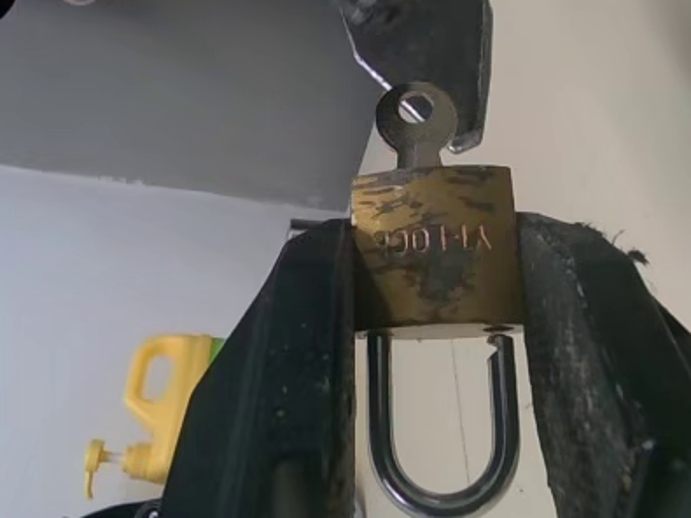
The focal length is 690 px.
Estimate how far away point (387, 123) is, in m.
0.118
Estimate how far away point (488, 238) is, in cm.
9.5
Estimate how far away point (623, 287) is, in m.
0.072
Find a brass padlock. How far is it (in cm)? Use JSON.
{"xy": [434, 223], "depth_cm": 9.7}
